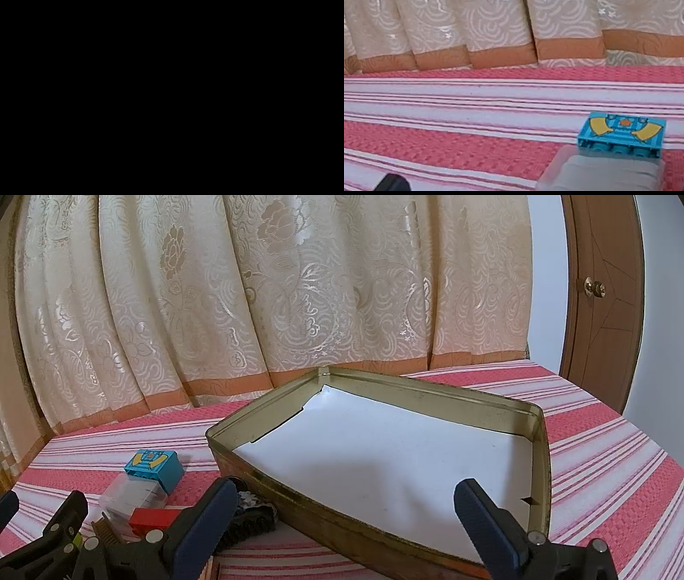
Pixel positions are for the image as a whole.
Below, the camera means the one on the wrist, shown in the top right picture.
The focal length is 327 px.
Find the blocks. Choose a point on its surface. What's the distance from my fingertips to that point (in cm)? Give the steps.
Where the fingertips would meet: at (544, 168), depth ≈ 13.1 cm
Blocks: at (622, 135), depth ≈ 23.3 cm
Forward = object depth - fingertip depth = 23.3 - 13.1 = 10.2 cm
Right of the fingertips ≈ 5.7 cm
Down from the fingertips ≈ 0.3 cm
Total distance = sqrt(forward^2 + right^2 + down^2) = sqrt(10.2^2 + 5.7^2 + 0.3^2) = 11.7 cm
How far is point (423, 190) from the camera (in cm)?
24.4
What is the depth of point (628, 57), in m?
0.435
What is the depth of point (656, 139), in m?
0.222
